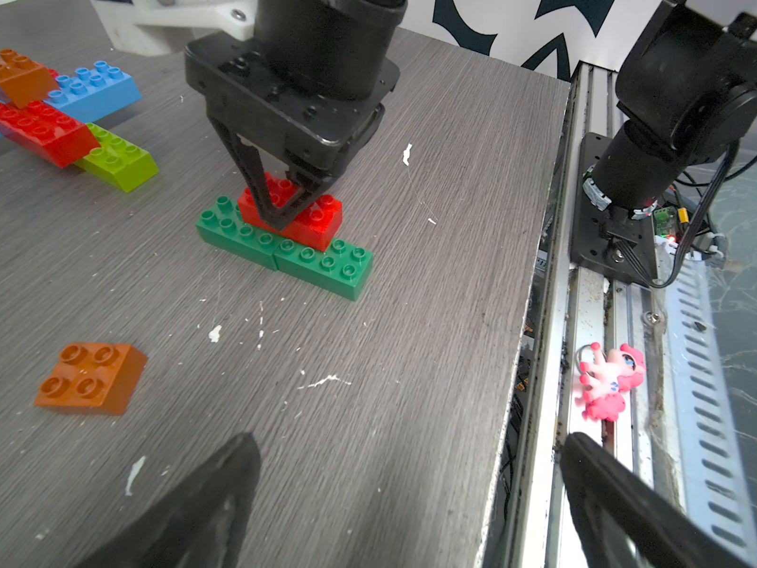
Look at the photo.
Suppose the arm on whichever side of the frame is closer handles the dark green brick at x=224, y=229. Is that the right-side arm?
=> no
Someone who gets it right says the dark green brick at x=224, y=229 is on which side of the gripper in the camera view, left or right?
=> left
